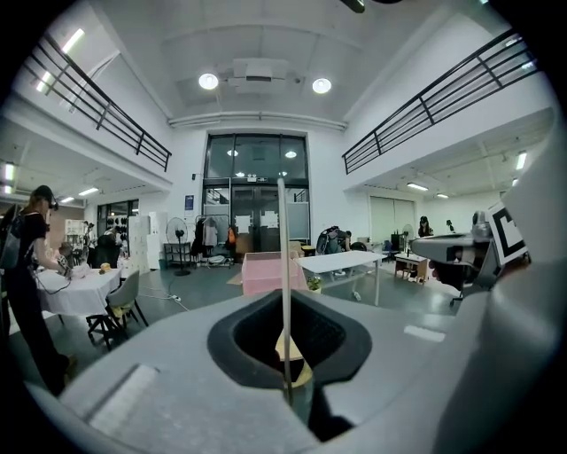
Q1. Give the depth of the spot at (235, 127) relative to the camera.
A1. 3.70 m.

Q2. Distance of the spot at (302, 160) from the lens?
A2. 4.45 m.

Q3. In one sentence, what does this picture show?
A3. It shows a fisheye view of a spacious white workspace with tables, chairs and a few people, seen past grey and black equipment in the foreground.

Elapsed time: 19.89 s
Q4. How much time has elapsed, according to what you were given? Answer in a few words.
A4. 19.89 seconds

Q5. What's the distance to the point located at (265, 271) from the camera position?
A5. 0.80 m.

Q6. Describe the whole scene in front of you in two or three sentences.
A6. A wide fisheye view shows a tall white room with upper walkways on both sides and large dark-framed glass doors at the far end. Tables, chairs, a standing fan and hanging clothes are spread around the floor, and a person in dark clothes stands by a table on the left. In the foreground is a pale grey surface with a black piece and a thin upright rod in the middle.

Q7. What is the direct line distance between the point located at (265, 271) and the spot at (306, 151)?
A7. 4.67 m.

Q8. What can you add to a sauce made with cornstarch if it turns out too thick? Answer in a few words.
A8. A little water or stock

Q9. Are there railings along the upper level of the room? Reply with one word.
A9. Yes

